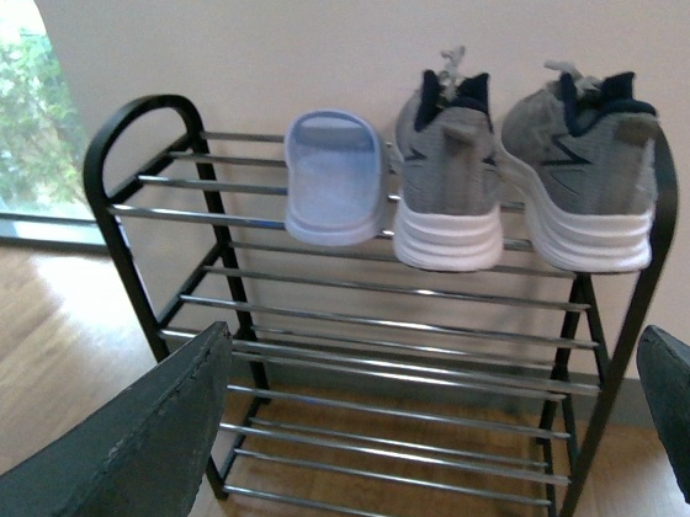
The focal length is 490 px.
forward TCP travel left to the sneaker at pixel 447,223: 23.1 cm
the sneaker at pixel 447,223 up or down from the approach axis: Down
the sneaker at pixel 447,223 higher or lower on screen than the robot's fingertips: Higher
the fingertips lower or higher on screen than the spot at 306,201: Lower
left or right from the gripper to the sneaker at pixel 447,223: Right
